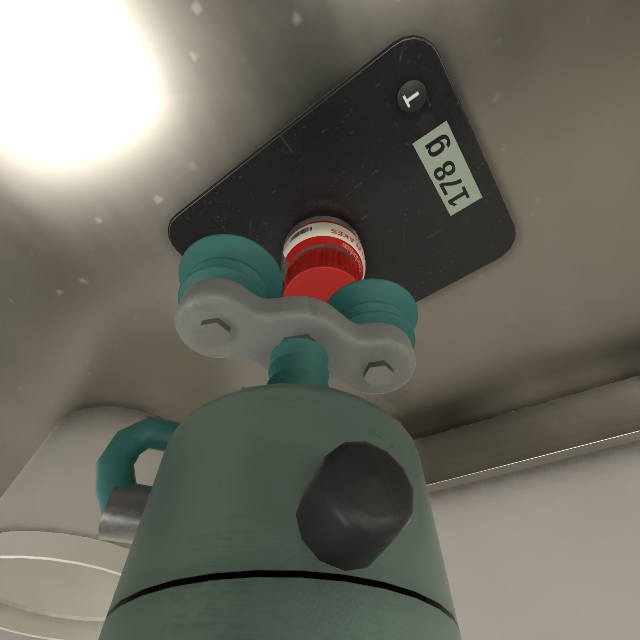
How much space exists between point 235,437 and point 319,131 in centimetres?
24.1

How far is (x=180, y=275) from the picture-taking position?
126 millimetres

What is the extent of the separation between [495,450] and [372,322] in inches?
14.54

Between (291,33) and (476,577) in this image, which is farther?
(476,577)

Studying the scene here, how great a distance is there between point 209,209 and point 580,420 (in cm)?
40.2

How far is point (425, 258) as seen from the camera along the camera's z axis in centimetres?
31.2

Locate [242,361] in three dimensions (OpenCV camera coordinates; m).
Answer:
(-0.077, 0.041, 0.400)

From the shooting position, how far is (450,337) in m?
0.382

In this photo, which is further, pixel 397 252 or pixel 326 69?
pixel 397 252

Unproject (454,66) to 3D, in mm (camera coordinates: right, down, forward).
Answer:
(84, -159, 252)

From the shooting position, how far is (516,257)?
33.2 centimetres

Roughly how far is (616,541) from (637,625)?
0.195 ft

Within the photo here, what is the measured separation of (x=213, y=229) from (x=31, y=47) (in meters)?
0.149

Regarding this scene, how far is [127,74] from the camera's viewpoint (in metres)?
0.254

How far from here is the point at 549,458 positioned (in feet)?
1.303

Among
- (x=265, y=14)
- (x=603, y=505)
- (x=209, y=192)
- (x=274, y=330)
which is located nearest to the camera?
(x=274, y=330)

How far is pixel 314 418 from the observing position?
0.063m

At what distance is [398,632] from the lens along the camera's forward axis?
0.145ft

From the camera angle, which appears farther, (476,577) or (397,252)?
(476,577)

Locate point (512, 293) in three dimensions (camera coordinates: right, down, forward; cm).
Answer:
(16.9, -2.3, 35.3)

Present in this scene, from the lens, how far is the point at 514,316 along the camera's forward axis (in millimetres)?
368

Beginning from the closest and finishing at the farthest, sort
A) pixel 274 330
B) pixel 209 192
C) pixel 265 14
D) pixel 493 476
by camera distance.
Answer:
1. pixel 274 330
2. pixel 265 14
3. pixel 209 192
4. pixel 493 476

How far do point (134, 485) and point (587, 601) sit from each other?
0.404 metres
